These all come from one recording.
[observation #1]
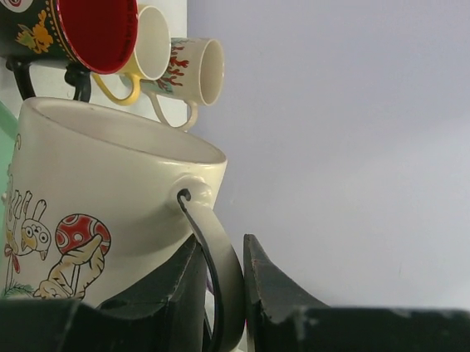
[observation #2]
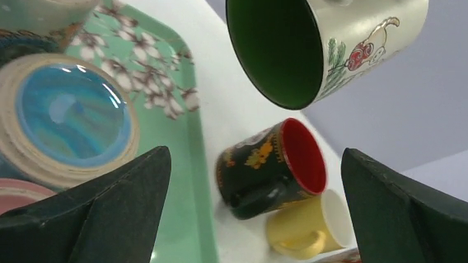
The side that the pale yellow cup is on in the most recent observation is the right.
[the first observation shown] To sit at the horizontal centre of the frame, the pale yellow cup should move right.
